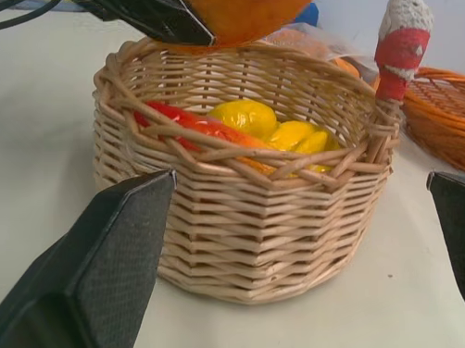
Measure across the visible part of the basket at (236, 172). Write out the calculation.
True size ~ 16.7 cm
Edges: (95, 167), (386, 178)
Apparent size = sqrt((386 - 95)**2 + (178 - 167)**2) = 291 px
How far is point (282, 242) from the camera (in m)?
0.190
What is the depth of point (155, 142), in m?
0.172
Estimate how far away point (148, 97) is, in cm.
28.8
